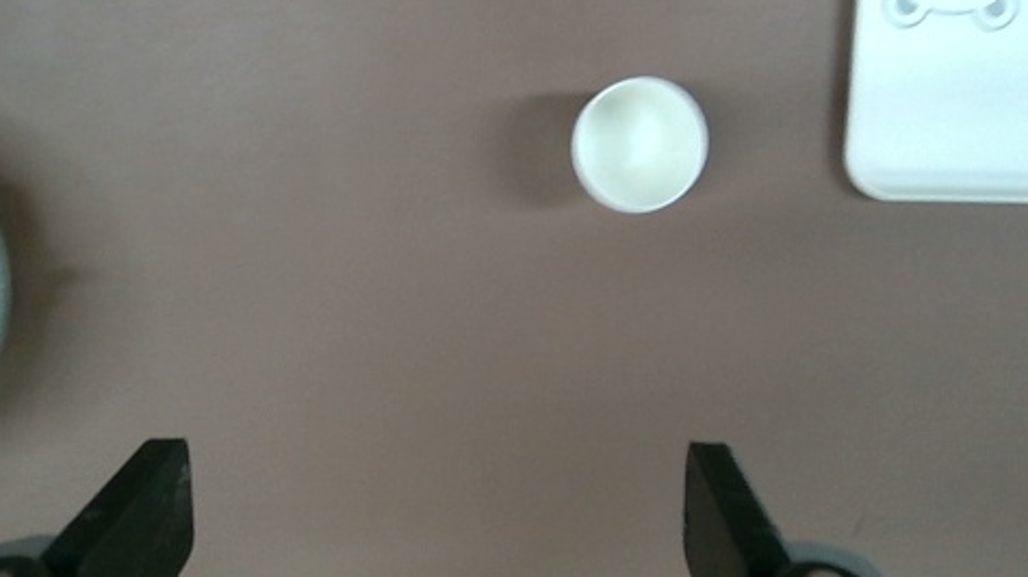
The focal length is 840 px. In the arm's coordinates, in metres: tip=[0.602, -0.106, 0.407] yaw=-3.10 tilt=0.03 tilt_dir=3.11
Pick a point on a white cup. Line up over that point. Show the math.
White cup: pixel (640, 139)
Going straight down, the gripper lands at: (459, 207)
Gap right in the picture: about 0.124 m
Gap up in the picture: about 0.043 m
Picture right, in the arm's axes = (cos(yaw), sin(yaw)) = (cos(-3.10), sin(-3.10)) = (-0.999, -0.042)
Picture up, in the arm's axes = (-sin(yaw), cos(yaw)) = (0.042, -0.999)
Move = gap right * picture right + gap up * picture up = 0.124 * (-0.999, -0.042) + 0.043 * (0.042, -0.999) = (-0.122, -0.048) m
Target = tip + move = (0.602, -0.106) + (-0.122, -0.048) = (0.480, -0.154) m
Length of the move = sqrt((-0.122)^2 + (-0.048)^2) = 0.131 m
Lined up to begin with (within 0.02 m)? 0.131 >= 0.02, so no
